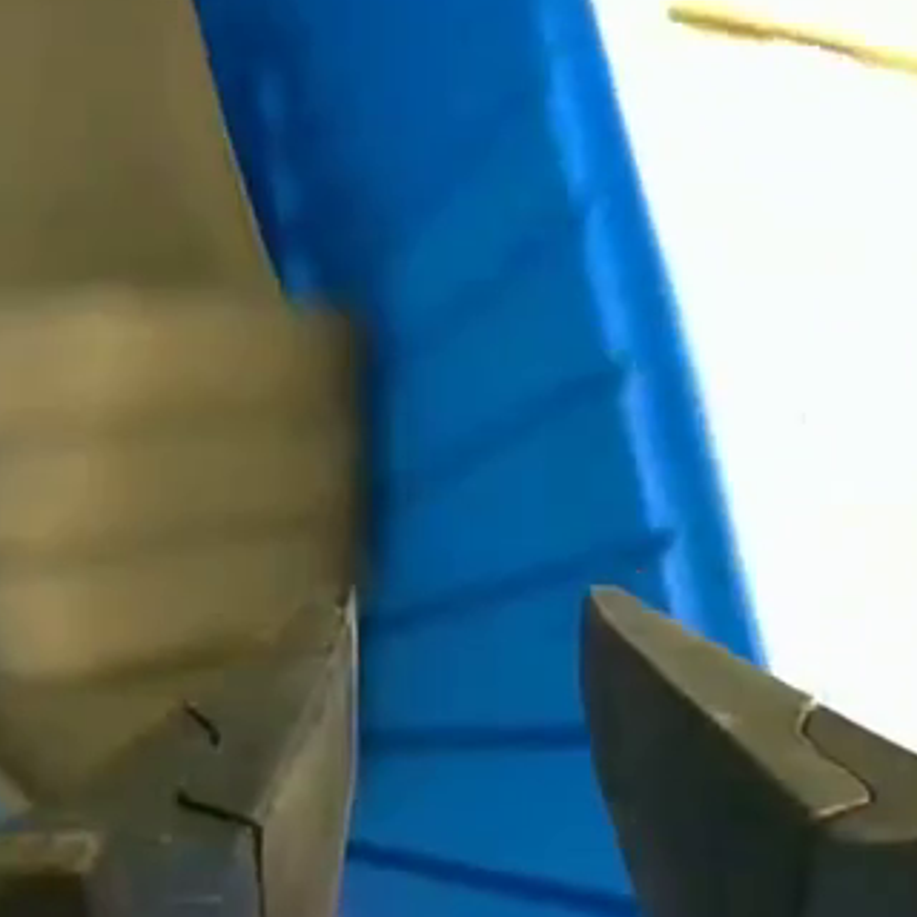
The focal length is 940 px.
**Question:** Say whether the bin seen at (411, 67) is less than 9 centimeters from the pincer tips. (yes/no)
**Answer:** no

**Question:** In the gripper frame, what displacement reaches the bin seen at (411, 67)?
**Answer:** left 0.9 centimeters, up 6.6 centimeters and forward 15.1 centimeters

